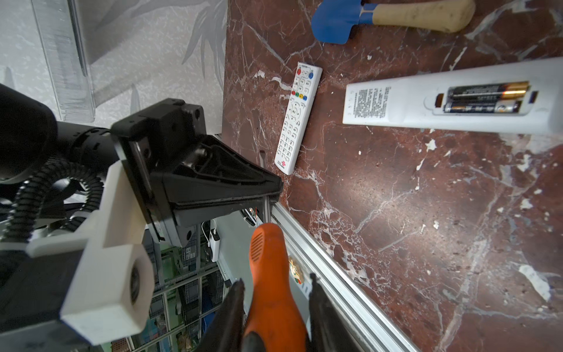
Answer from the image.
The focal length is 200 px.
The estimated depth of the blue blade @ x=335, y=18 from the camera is 0.276 meters.
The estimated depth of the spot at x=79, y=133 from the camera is 0.153 meters.
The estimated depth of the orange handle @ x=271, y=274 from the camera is 0.095 meters.
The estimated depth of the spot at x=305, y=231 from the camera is 0.402 meters.
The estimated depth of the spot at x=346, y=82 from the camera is 0.285 meters.
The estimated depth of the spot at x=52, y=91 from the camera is 0.480 meters.
